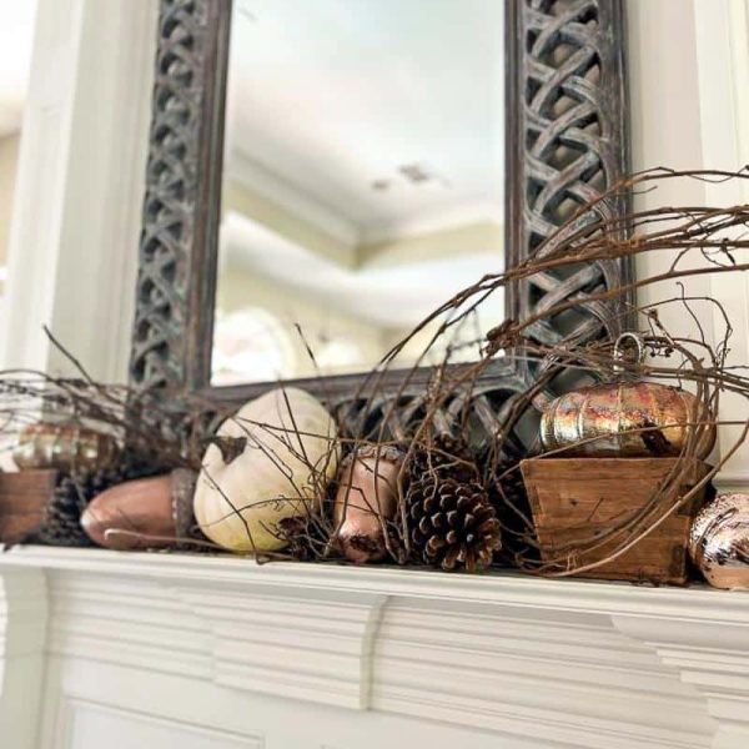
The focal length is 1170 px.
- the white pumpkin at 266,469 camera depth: 42.6 in.
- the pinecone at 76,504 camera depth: 49.5 in.
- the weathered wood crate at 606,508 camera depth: 35.9 in.
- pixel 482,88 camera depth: 49.5 in.
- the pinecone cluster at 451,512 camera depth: 37.2 in.
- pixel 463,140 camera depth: 50.0 in.
